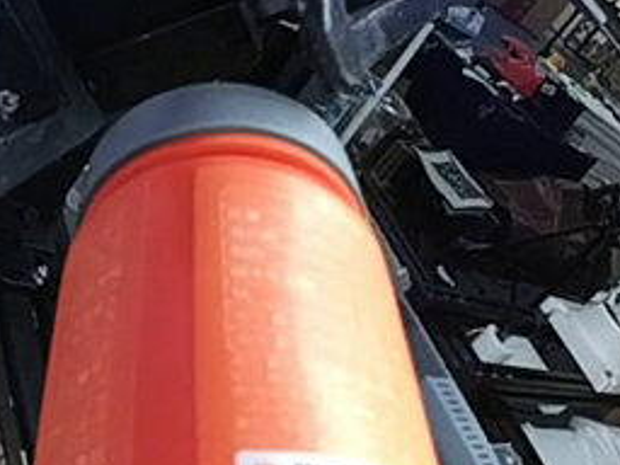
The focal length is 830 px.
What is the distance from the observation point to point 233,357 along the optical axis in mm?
90

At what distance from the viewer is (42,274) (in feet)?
1.788

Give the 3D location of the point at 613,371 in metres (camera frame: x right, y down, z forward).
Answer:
(0.398, 0.187, 1.036)

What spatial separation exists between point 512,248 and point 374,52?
3432 millimetres

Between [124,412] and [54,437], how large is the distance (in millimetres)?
12

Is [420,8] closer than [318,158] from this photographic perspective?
No

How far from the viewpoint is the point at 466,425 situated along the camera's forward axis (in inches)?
31.12

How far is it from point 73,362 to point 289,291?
28 millimetres

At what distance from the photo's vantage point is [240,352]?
0.298ft

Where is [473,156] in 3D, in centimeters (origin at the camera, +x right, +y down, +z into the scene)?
(74.2, -33.6, 371.6)

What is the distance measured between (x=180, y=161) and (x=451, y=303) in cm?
85.2

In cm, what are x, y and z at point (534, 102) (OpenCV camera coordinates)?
(107.2, -59.7, 383.8)

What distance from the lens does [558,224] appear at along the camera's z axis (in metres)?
3.702

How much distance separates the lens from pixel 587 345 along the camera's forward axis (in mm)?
1043

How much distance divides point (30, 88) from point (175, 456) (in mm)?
134

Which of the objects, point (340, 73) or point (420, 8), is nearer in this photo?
point (340, 73)

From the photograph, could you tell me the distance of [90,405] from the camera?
9.0 centimetres

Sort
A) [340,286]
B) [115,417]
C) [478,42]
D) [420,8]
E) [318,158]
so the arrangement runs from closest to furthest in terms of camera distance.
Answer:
[115,417] → [340,286] → [318,158] → [420,8] → [478,42]

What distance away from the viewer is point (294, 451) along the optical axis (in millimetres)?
81

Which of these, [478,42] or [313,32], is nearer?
[313,32]

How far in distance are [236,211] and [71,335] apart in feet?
0.089

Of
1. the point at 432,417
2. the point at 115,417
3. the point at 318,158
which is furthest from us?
the point at 432,417

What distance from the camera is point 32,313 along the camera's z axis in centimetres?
53.0
